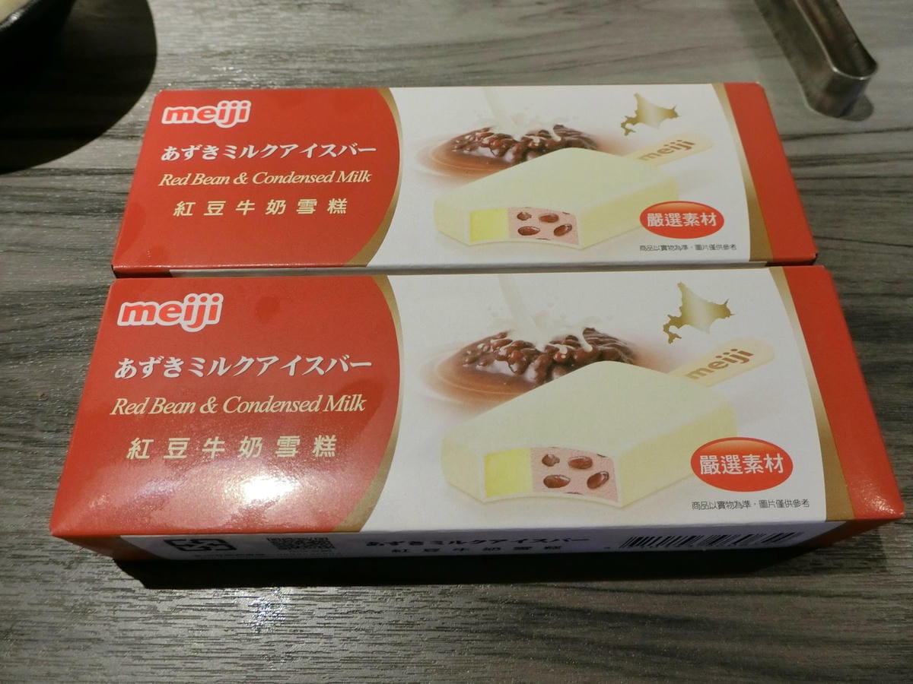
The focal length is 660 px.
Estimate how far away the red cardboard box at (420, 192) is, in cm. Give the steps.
Edge pixels: (128, 192), (794, 179)
Actual size ≈ 17.1 cm
Apparent size = √((794 - 128)² + (192 - 179)²) = 666 px
Depth = focal length × actual size / apparent size = 660 × 17.1 / 666 = 16.9 cm
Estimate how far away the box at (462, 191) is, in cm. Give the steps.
Edge pixels: (132, 182), (792, 172)
Actual size ≈ 16.9 cm
Apparent size = √((792 - 132)² + (182 - 172)²) = 660 px
Depth = focal length × actual size / apparent size = 660 × 16.9 / 660 = 16.9 cm
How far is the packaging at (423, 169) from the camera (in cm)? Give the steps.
Edge pixels: (129, 186), (792, 177)
Actual size ≈ 17.0 cm
Apparent size = √((792 - 129)² + (186 - 177)²) = 663 px
Depth = focal length × actual size / apparent size = 660 × 17.0 / 663 = 16.9 cm
